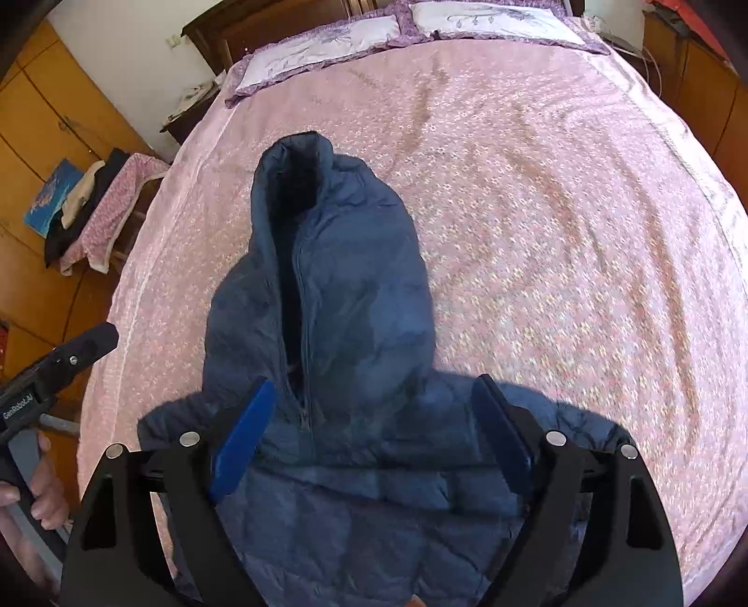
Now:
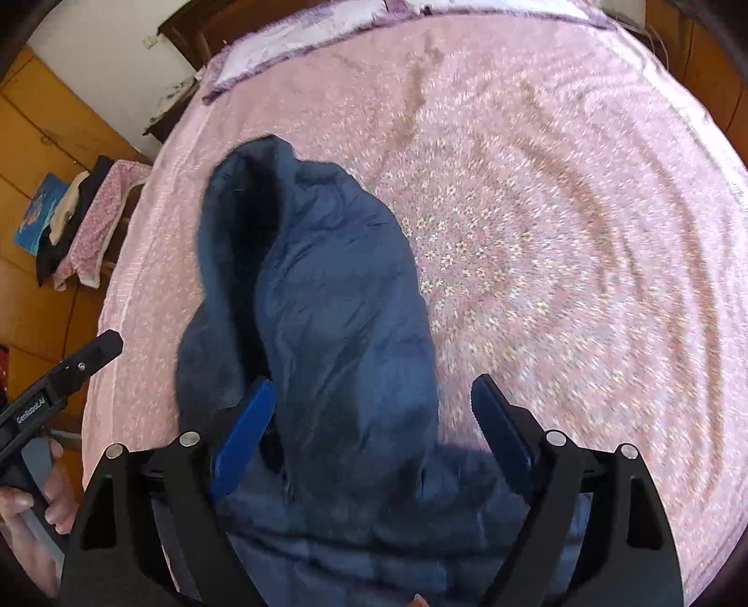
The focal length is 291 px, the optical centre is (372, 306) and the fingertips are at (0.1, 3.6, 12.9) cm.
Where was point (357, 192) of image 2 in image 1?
[375, 180]
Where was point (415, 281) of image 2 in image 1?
[417, 251]
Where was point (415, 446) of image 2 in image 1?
[416, 361]
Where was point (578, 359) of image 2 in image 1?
[549, 311]
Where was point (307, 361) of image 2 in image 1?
[330, 301]
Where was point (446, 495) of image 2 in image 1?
[444, 405]
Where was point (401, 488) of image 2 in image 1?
[405, 399]
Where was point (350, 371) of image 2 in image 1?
[365, 306]
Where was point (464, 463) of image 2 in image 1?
[457, 380]
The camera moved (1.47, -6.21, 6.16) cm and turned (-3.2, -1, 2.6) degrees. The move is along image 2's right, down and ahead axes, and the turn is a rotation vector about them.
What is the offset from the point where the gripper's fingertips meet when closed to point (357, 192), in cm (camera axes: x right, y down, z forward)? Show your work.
In image 1: (375, 180)
Lens distortion: too large to triangulate
Depth by eye ≈ 24.1 cm
Right of the camera ≈ -1.3 cm
Down from the camera ≈ -10.0 cm
Offset = (right, down, depth) − fingertips = (-1.3, -10.0, 24.1) − (0.1, 3.6, 12.9) = (-1.4, -13.6, 11.2) cm
Between the fingers? no
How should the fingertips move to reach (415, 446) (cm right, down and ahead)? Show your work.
In image 1: (416, 361)
Lens distortion: too large to triangulate
Depth by eye ≈ 17.1 cm
Right of the camera ≈ 2.8 cm
Down from the camera ≈ 9.0 cm
Offset = (right, down, depth) − fingertips = (2.8, 9.0, 17.1) − (0.1, 3.6, 12.9) = (2.7, 5.4, 4.2) cm
Between the fingers? no
